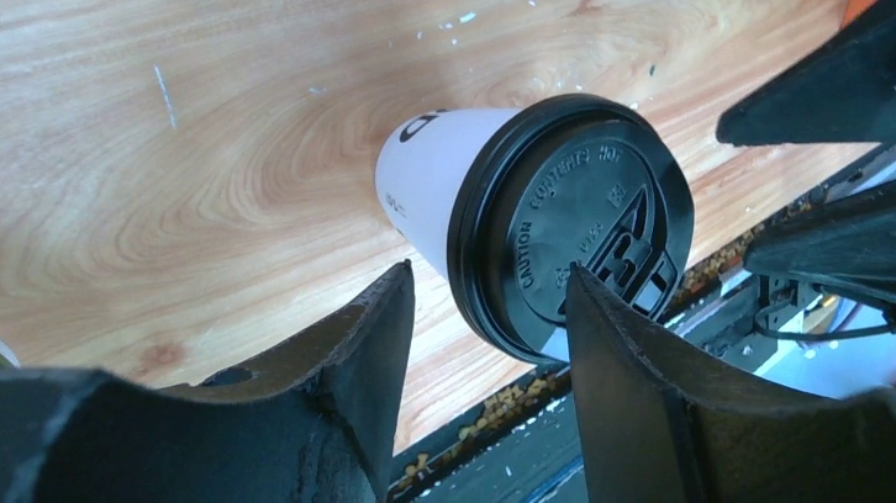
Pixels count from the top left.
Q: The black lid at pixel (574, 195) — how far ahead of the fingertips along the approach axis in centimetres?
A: 2.2
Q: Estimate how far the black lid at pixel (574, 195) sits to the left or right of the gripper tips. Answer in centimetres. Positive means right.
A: 2.5
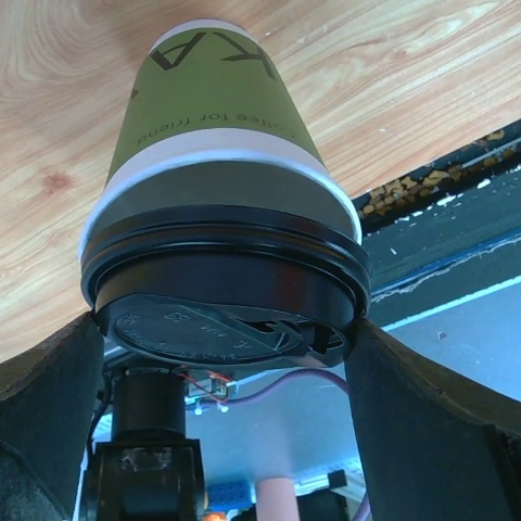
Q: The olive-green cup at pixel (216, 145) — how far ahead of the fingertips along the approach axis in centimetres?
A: 2.0
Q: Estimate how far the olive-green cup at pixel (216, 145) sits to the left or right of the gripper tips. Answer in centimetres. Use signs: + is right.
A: -0.2
